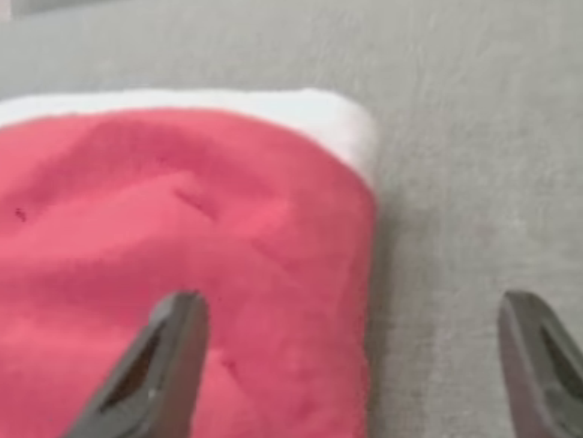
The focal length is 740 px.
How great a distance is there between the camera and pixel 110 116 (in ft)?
0.597

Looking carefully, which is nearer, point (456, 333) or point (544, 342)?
point (544, 342)

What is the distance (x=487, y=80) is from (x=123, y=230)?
131mm

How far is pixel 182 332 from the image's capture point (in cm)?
10.0

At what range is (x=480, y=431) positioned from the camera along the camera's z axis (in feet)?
0.487

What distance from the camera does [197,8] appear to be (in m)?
0.339

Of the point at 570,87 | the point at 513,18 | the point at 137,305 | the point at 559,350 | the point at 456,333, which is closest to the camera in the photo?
the point at 559,350

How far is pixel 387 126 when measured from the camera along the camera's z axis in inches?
8.95

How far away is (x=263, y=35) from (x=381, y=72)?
68 millimetres

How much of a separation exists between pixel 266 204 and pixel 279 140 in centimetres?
1.9

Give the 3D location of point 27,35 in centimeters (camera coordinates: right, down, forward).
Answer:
(-12.8, -8.9, 37.4)

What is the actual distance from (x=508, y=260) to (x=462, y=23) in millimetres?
118

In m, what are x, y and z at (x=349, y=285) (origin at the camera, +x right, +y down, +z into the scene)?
(0.013, 0.014, 0.157)

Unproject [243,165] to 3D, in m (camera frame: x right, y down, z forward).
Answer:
(-0.010, -0.012, 0.166)

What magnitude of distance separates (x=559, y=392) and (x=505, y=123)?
13.6 centimetres

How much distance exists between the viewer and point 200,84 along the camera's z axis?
0.918 feet

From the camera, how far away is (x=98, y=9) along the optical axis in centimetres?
37.5

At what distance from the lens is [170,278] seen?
0.477 feet

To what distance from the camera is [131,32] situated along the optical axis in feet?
1.114

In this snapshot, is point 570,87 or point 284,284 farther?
point 570,87

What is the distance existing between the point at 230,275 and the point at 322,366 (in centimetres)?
2.5

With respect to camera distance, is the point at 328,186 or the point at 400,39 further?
the point at 400,39

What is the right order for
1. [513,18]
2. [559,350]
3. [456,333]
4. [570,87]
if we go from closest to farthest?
[559,350] → [456,333] → [570,87] → [513,18]
